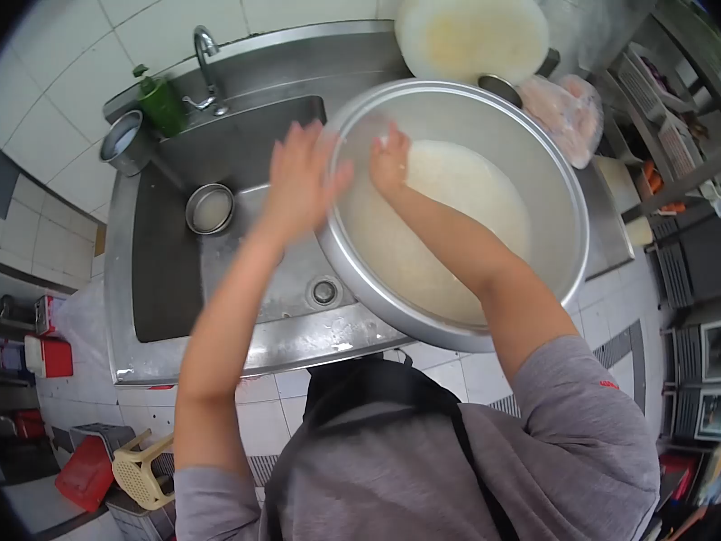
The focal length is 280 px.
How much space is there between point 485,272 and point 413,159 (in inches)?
13.49

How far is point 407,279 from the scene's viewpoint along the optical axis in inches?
17.94

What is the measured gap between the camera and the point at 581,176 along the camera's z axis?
56.0cm

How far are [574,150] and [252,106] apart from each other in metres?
0.843

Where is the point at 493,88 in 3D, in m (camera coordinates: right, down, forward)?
(0.308, -0.429, 0.494)

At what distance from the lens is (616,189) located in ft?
1.949

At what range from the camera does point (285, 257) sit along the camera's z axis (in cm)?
80.0

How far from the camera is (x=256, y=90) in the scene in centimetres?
56.5

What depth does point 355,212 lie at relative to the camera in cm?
46.8

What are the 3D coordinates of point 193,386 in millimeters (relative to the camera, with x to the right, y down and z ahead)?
(-165, 114, 220)

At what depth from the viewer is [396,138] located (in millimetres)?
420

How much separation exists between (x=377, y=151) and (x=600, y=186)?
689 mm

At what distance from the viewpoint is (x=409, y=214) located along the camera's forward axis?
0.368 meters

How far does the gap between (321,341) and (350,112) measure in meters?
0.369

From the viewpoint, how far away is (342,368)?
433mm

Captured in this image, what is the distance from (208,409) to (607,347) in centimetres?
212.7

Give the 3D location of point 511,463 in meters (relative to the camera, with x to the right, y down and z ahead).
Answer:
(0.098, 0.127, 0.130)
